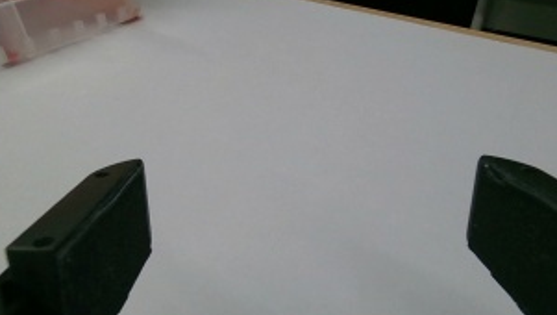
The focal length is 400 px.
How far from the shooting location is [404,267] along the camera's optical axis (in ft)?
0.58

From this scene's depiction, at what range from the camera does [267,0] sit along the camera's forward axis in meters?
0.48

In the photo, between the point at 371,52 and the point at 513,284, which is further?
the point at 371,52

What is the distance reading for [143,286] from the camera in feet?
0.56

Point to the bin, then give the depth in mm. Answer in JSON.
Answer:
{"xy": [23, 30], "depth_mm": 337}

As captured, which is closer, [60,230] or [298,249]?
[60,230]

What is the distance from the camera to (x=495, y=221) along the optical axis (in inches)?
3.50

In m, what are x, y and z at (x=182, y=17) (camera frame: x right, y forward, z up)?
(-0.107, 0.442, 0.155)

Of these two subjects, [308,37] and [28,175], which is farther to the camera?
[308,37]

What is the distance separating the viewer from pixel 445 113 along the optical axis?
0.911 ft

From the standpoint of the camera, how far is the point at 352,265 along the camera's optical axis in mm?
179

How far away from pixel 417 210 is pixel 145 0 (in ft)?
1.42

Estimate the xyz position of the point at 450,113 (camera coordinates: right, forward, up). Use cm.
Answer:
(11.9, 27.8, 3.0)

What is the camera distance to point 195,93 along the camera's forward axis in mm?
304

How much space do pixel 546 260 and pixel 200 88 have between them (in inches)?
10.63

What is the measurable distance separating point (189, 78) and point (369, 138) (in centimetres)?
15.5

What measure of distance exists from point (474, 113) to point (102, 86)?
27.8 centimetres

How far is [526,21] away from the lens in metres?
1.51
